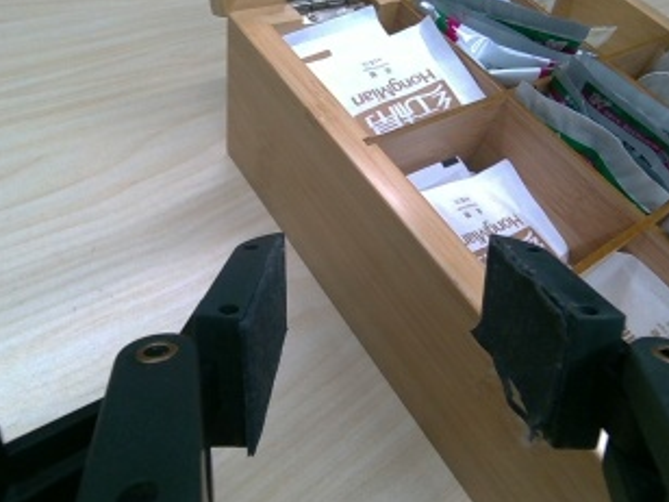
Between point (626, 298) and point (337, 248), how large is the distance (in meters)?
0.11

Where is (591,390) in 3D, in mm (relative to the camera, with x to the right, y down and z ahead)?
(41, 22, 73)

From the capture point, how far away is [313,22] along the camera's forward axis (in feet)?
0.63

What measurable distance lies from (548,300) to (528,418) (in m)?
0.02

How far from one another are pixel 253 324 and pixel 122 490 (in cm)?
3.0

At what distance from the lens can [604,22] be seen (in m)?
0.27

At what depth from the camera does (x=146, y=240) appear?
0.667 feet

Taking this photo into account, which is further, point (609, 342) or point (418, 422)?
point (418, 422)

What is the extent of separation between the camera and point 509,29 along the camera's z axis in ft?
0.67

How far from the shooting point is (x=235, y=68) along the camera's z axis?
19.2 centimetres

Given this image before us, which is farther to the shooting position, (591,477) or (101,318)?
(101,318)

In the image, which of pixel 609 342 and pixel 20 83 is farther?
pixel 20 83

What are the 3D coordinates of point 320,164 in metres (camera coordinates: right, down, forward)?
(-0.005, -0.030, 0.165)

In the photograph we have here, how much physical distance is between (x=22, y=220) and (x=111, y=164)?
0.148ft

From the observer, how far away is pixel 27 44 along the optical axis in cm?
25.8

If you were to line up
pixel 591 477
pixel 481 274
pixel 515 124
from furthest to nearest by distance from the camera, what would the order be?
1. pixel 515 124
2. pixel 481 274
3. pixel 591 477

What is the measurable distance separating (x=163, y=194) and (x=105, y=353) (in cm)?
7.7

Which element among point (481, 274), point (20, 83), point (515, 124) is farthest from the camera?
point (20, 83)

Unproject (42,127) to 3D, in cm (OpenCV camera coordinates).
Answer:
(-14.0, -5.9, 22.8)

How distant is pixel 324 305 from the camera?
0.657 ft

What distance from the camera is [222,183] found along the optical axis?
0.747 feet

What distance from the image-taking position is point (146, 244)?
0.20m

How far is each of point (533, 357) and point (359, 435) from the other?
0.11 metres
